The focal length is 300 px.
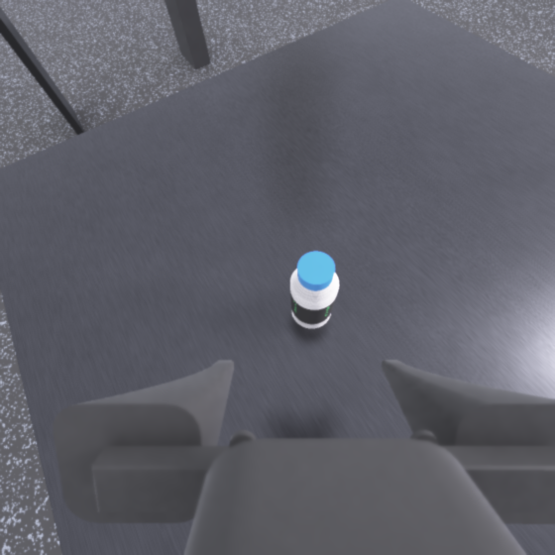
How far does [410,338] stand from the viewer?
30.8 cm

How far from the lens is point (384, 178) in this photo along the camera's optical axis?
40.3cm

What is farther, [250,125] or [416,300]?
[250,125]

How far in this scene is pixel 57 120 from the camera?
165.2cm

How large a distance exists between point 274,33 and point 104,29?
3.861 feet

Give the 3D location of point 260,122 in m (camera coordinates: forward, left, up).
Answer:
(0.466, 0.027, 0.240)

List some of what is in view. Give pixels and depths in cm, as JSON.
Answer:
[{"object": "bottle", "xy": [313, 289], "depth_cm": 24.3}]

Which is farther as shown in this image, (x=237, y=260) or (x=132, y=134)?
(x=132, y=134)

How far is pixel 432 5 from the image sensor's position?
194.0cm

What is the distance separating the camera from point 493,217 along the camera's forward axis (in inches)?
14.41

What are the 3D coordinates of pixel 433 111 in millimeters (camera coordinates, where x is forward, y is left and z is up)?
(454, -235, 250)

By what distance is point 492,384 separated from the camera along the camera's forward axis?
285mm

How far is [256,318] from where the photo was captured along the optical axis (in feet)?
1.075

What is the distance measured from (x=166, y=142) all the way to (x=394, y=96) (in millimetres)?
364

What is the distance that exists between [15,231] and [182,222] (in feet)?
0.743

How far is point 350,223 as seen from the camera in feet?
1.229

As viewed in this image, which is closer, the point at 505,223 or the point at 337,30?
the point at 505,223

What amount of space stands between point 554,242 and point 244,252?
360 millimetres
